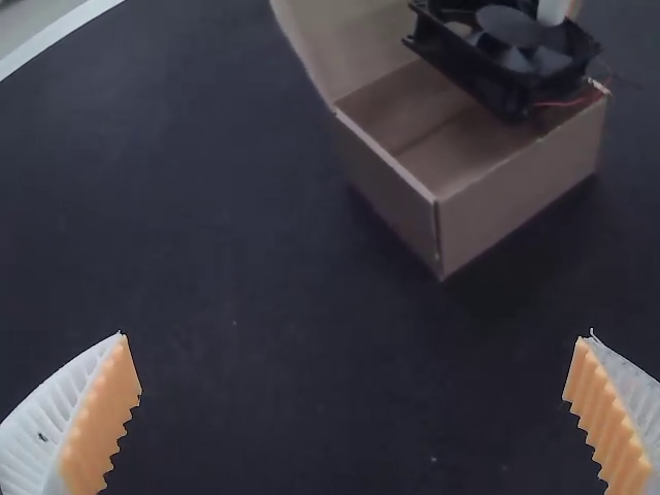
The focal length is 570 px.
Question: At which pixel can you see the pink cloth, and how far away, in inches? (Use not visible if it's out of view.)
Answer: not visible

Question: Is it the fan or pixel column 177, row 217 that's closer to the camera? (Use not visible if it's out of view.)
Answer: the fan

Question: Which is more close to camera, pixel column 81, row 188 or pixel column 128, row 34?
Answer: pixel column 81, row 188

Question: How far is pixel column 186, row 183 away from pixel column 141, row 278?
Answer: approx. 4 inches

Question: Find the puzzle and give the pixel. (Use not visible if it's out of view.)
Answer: not visible

